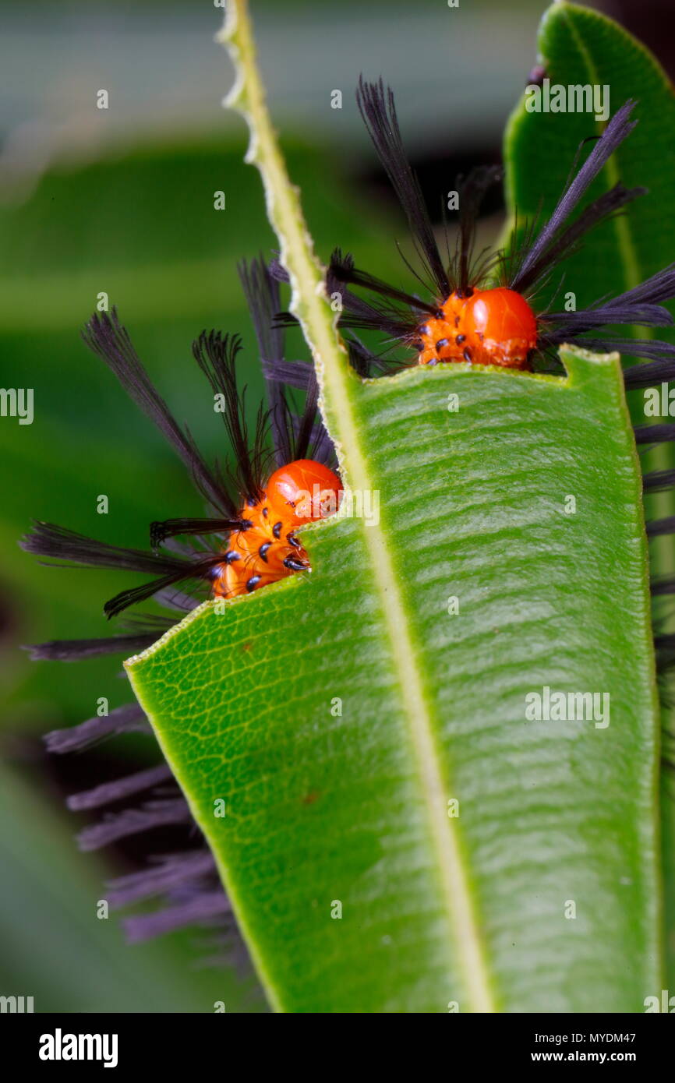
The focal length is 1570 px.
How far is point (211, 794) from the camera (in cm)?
6.4
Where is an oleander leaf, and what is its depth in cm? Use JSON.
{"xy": [441, 714], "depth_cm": 6.3}
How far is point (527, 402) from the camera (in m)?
0.062
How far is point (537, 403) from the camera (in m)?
0.062
